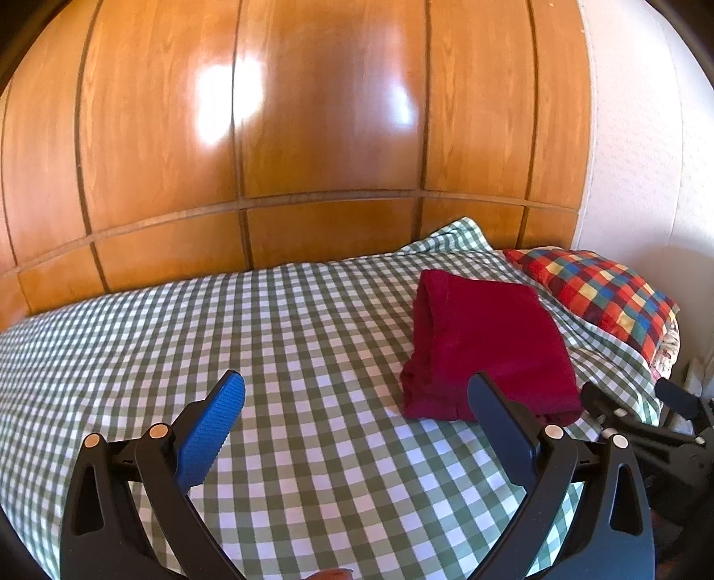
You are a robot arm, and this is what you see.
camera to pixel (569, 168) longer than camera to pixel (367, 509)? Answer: Yep
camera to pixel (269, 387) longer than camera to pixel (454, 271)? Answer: Nope
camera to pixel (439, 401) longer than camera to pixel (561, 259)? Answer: Nope
